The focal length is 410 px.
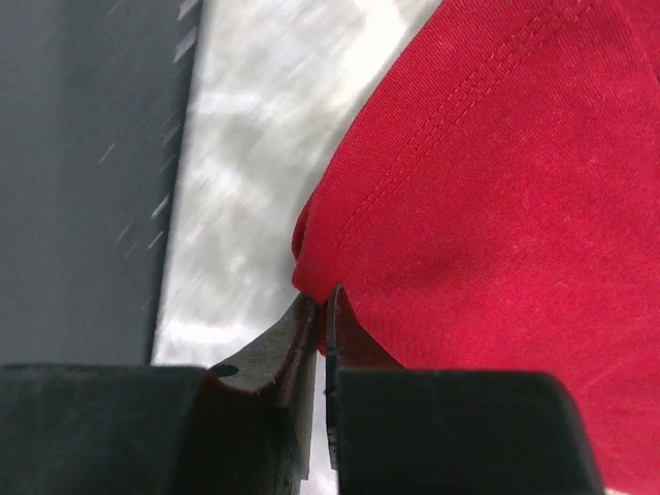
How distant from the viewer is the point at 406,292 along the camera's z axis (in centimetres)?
14.8

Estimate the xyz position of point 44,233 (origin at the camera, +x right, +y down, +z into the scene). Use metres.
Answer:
(-0.104, -0.004, 0.142)

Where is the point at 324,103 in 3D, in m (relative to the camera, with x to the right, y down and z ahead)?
(-0.004, -0.044, 0.124)

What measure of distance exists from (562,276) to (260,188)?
0.112 metres

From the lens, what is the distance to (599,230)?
13.7 cm

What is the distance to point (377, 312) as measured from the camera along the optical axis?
0.151 m

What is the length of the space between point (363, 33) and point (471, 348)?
0.394 feet

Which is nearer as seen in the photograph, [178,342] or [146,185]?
[146,185]

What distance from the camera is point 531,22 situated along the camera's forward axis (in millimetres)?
112

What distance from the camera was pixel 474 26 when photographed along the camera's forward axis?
0.114m

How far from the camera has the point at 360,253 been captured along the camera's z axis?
141mm

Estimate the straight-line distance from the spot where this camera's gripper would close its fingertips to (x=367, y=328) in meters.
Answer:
0.022

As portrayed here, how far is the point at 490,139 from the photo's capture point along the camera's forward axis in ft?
0.413

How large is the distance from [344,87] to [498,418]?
0.362 feet

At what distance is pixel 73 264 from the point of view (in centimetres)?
14.7

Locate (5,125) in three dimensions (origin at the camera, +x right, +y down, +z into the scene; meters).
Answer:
(-0.103, -0.037, 0.125)

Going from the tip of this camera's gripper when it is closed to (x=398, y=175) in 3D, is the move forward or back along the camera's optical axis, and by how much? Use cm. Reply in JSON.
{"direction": "back", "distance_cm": 1.9}

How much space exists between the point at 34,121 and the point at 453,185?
13.3cm

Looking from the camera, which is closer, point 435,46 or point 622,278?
point 435,46

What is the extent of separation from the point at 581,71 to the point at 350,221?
81 mm

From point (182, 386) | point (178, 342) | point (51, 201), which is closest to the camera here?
point (182, 386)

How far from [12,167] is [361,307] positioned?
126 mm

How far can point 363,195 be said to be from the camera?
0.438 feet

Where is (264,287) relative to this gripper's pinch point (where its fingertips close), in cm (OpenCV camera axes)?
(-2.3, -0.3, 0.4)

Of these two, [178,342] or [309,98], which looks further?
[178,342]

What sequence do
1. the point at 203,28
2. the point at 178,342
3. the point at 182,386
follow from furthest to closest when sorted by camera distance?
the point at 178,342
the point at 203,28
the point at 182,386

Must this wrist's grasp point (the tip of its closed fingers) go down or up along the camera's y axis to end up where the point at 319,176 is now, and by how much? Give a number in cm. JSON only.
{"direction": "up", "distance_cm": 4.1}
